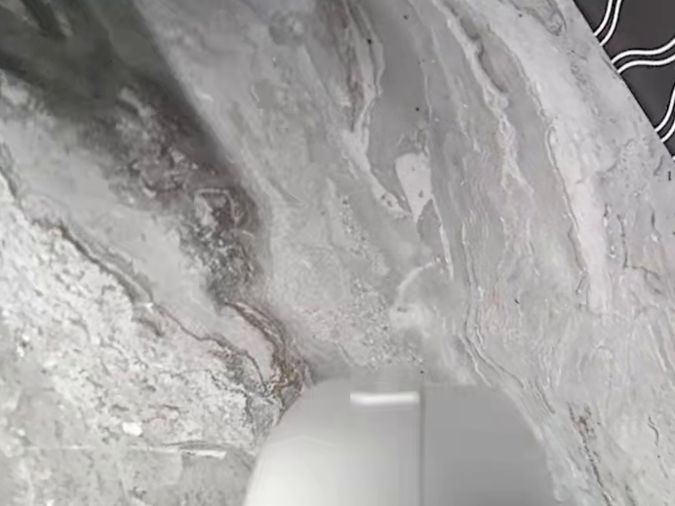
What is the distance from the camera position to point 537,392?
11.51 inches

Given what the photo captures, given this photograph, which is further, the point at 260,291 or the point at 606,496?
the point at 606,496

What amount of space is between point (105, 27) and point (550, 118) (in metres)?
0.246

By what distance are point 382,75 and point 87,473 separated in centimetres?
22.0

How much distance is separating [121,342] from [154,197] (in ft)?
0.178

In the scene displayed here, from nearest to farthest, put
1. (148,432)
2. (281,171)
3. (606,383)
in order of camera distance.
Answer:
(148,432) → (281,171) → (606,383)

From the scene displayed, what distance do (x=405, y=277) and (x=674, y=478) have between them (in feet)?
0.569

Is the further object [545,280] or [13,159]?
[545,280]

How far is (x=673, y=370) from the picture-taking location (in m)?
0.347

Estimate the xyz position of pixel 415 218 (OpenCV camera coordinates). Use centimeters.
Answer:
(3.7, -1.4, 30.3)

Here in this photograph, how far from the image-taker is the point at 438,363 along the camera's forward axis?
27.4 centimetres

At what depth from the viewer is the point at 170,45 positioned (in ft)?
0.924

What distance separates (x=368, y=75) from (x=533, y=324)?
0.456 feet

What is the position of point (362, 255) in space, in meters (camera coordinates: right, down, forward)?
(0.012, 0.002, 0.280)

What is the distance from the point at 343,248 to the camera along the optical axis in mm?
277

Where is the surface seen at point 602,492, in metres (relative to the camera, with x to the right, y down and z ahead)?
(0.123, 0.104, 0.284)

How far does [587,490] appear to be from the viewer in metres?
0.281

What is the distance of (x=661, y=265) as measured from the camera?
382 mm

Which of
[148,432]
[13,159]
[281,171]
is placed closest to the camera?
[148,432]

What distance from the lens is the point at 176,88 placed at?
273 millimetres

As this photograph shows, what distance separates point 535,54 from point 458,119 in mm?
99

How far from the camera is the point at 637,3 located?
1.502 feet
